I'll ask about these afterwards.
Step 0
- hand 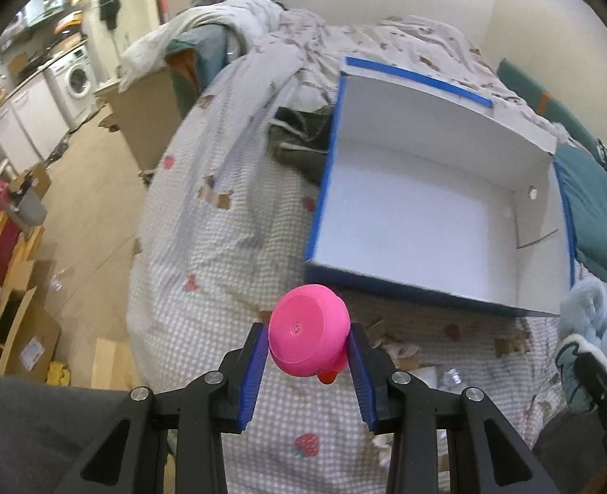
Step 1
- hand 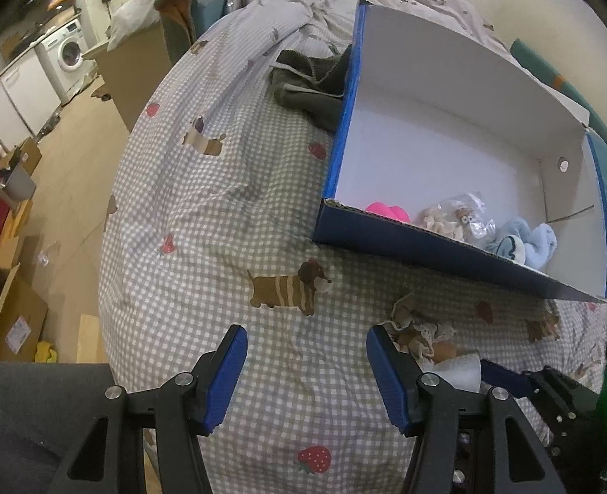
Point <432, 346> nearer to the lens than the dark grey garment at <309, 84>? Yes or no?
Yes

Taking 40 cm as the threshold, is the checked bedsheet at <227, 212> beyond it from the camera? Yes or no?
No

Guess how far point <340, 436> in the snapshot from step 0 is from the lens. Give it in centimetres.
18.3

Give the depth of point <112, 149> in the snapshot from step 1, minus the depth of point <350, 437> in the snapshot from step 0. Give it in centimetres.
76.7

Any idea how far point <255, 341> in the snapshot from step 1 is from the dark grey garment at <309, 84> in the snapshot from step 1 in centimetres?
32.5

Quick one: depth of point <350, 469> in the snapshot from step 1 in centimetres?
12.6

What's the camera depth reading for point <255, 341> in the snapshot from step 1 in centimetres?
18.7

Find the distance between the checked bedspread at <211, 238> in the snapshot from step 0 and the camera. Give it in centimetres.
31.6

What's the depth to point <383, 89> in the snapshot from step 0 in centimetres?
25.1

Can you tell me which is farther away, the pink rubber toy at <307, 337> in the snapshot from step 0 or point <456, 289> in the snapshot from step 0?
point <456, 289> in the snapshot from step 0

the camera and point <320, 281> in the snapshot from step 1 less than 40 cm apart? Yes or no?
Yes

